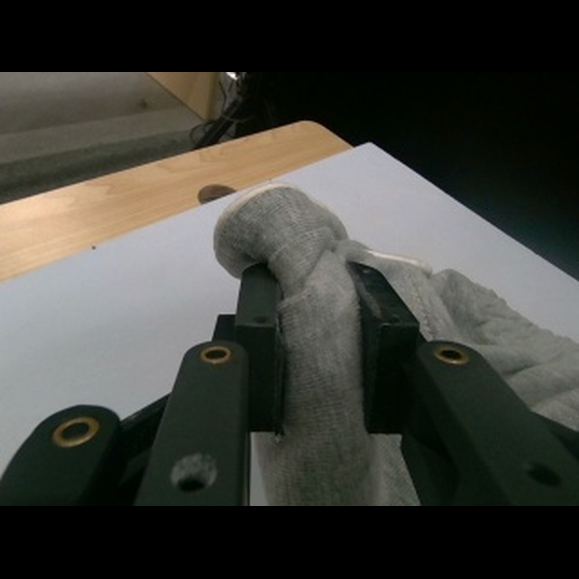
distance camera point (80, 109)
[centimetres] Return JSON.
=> {"answer_cm": 161.5}
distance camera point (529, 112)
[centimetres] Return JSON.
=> {"answer_cm": 79.3}
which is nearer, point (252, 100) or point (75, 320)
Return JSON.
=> {"answer": "point (75, 320)"}
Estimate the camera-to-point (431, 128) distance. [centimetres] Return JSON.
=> {"answer_cm": 98.5}
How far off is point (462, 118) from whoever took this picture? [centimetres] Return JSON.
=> {"answer_cm": 91.0}
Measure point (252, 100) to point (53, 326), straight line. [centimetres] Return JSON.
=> {"answer_cm": 138.3}
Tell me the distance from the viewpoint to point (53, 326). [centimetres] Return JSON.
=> {"answer_cm": 24.9}
